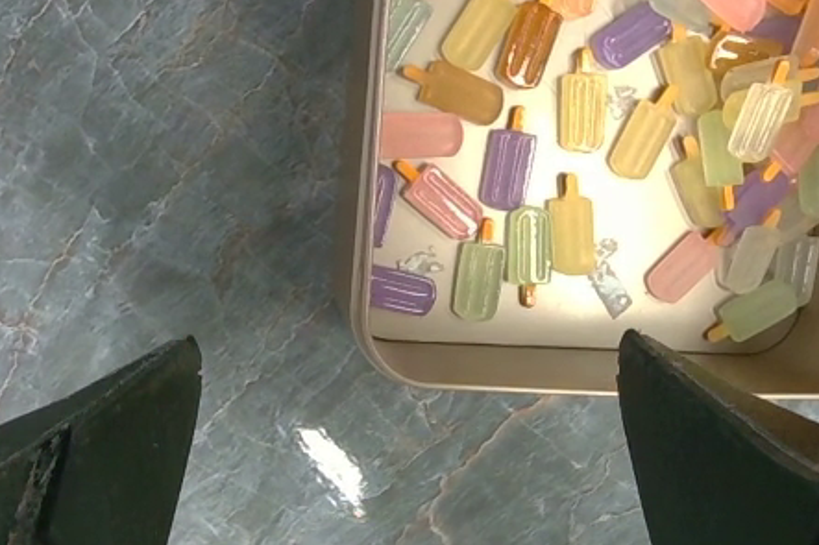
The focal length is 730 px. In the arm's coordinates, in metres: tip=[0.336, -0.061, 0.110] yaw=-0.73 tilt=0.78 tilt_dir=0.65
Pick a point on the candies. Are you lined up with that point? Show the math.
Candies: pixel (609, 95)
Going straight down, the gripper lands at: (381, 315)
Offset right in the image ≈ 0.088 m
Offset up in the image ≈ 0.064 m
Image right, in the arm's axes = (cos(yaw), sin(yaw)) = (cos(-0.73), sin(-0.73)) = (0.745, -0.667)
Image up, in the arm's axes = (-sin(yaw), cos(yaw)) = (0.667, 0.745)
Move = offset right × image right + offset up × image up = 0.088 × (0.745, -0.667) + 0.064 × (0.667, 0.745) = (0.108, -0.011) m
New position = tip + move = (0.336, -0.061) + (0.108, -0.011) = (0.444, -0.072) m
Length of the move = √(0.108² + (-0.011)²) = 0.109 m
Lined up (within 0.02 m)? 0.109 ≥ 0.02, so no
